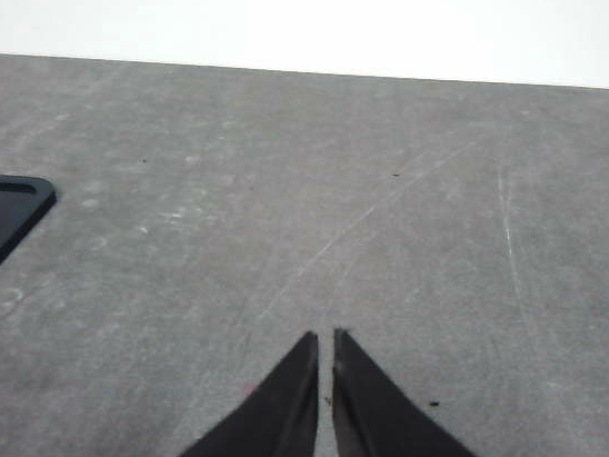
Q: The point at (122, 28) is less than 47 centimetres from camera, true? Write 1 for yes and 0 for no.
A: 0
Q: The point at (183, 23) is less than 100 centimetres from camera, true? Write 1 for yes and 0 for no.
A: 1
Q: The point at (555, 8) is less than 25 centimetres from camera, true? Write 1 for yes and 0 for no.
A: 0
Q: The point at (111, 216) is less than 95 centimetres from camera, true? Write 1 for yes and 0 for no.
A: 1
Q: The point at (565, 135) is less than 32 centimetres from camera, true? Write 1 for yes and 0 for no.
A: 0
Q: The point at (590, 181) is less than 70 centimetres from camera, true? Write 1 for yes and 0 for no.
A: 1
